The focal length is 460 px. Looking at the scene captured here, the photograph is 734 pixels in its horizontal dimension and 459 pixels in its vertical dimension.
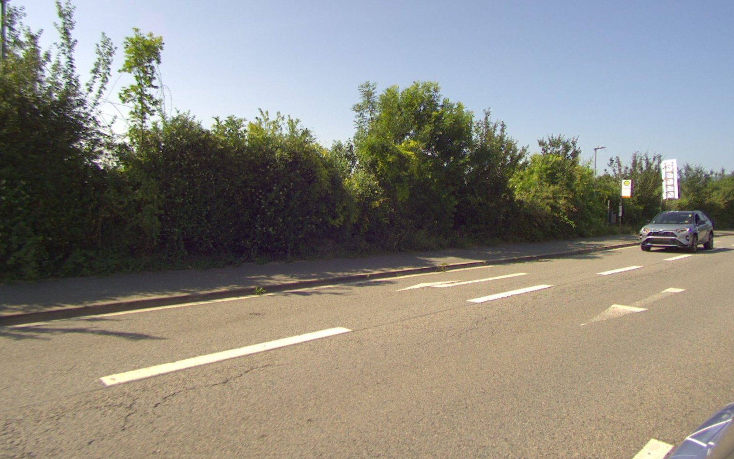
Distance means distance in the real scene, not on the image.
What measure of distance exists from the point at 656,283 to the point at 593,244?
11576 mm

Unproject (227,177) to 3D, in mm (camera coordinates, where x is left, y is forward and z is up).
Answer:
(3424, 11052, 1215)

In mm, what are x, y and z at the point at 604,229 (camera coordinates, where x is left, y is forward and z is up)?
(-13184, 26967, 34)

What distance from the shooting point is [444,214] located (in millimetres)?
17544

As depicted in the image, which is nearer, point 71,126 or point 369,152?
point 71,126

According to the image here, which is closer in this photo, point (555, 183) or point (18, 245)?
point (18, 245)

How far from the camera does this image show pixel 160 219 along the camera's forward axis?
10.3 metres

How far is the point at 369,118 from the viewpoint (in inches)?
615

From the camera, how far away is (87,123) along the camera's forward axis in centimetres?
927

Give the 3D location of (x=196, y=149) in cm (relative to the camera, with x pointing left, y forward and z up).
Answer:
(396, 1035, 178)

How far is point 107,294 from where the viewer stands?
739 cm

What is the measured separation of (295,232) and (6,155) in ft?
21.7

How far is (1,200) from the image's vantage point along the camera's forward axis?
25.4 ft

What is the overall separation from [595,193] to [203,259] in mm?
25882

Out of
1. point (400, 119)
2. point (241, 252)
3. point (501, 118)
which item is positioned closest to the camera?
point (241, 252)

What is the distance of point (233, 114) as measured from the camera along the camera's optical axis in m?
11.1

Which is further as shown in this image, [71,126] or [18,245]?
[71,126]

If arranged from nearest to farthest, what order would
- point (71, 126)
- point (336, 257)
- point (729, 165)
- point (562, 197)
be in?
point (71, 126) < point (336, 257) < point (562, 197) < point (729, 165)

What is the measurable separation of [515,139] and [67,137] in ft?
59.5

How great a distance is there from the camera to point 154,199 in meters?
9.73

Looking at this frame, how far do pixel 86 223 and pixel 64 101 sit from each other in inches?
91.9

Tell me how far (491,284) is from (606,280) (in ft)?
9.61

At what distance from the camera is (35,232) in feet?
26.2
